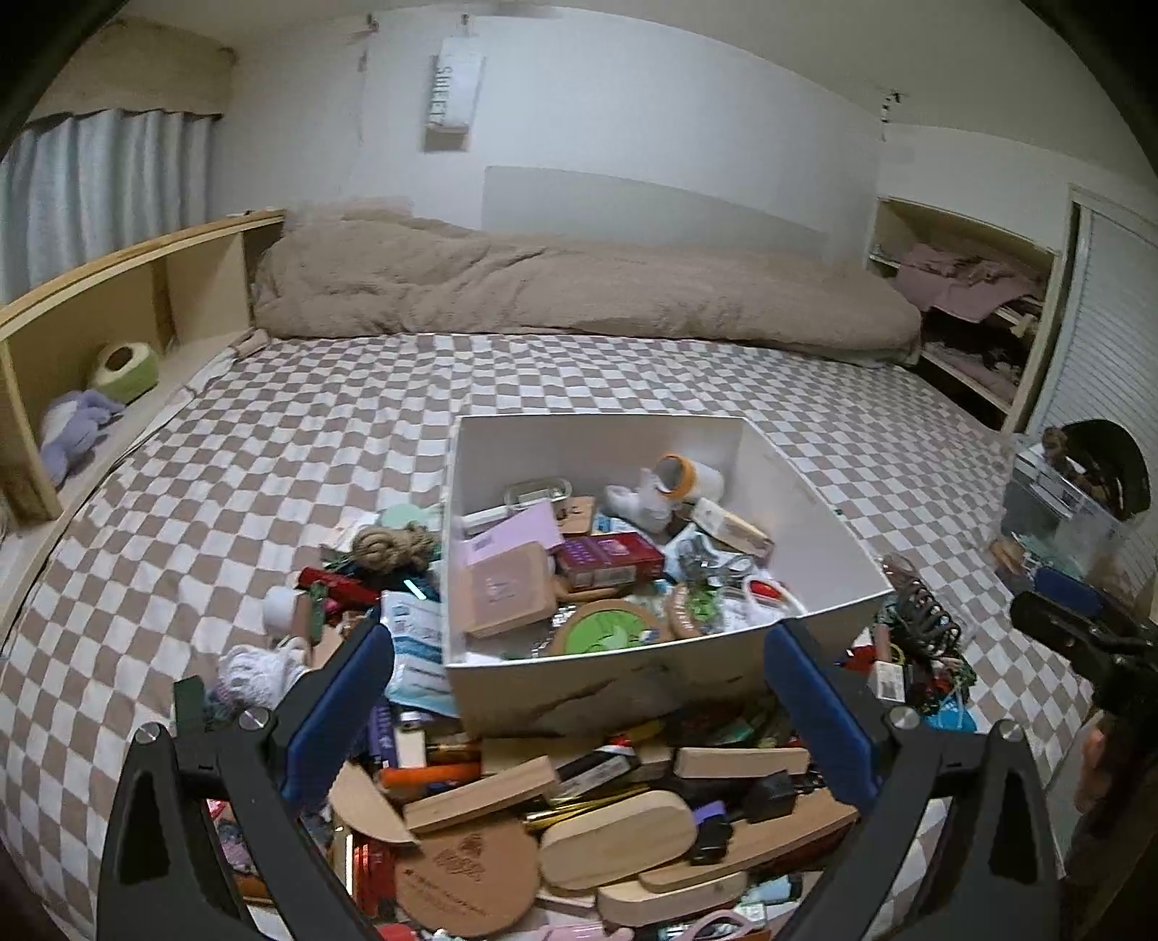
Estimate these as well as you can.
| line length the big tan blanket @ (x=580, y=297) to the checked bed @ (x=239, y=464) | 80 cm |
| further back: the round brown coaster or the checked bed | the checked bed |
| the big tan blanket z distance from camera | 97 cm |
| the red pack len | 9 cm |
